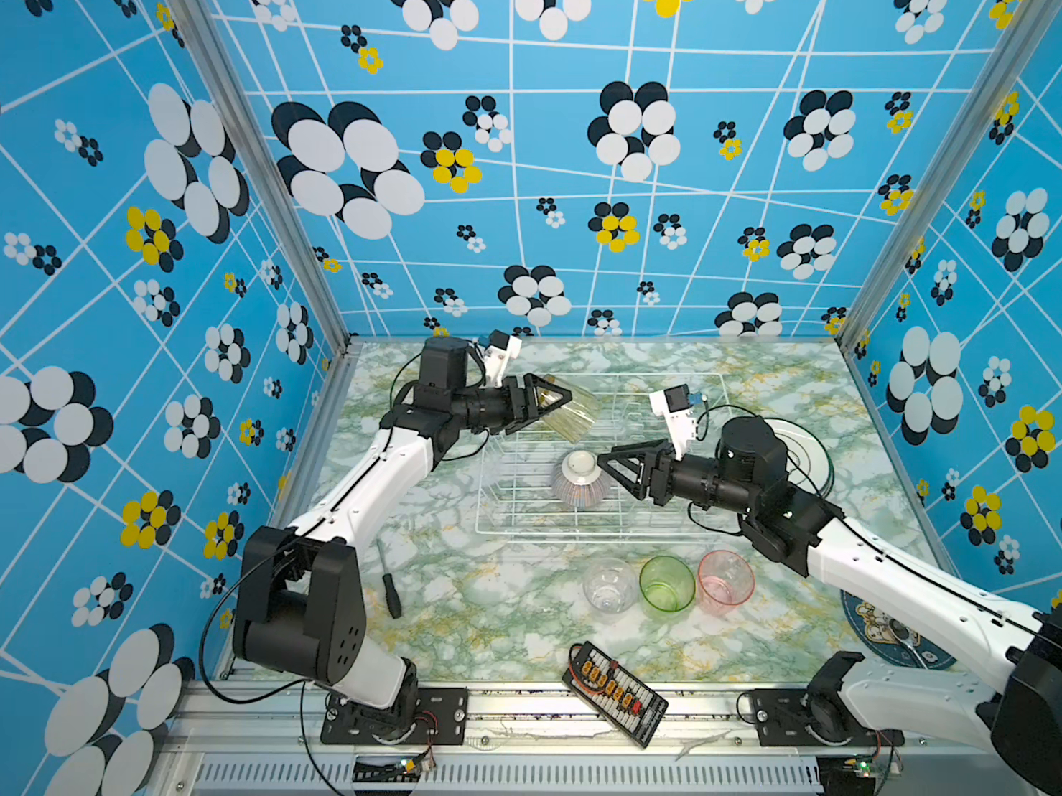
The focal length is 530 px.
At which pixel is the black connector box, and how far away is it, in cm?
(628, 705), 74.6 cm
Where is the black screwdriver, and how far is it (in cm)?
(390, 591), 85.6 cm
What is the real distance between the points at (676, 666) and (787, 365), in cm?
68.9
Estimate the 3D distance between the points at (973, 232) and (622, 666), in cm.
90.9
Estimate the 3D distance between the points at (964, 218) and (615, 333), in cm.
68.7
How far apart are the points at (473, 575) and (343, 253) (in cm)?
69.3
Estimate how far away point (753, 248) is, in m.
1.089
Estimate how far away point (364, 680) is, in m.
0.566
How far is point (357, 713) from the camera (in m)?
0.688
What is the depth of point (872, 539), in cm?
53.2
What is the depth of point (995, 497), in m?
0.844
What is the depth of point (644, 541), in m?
0.922
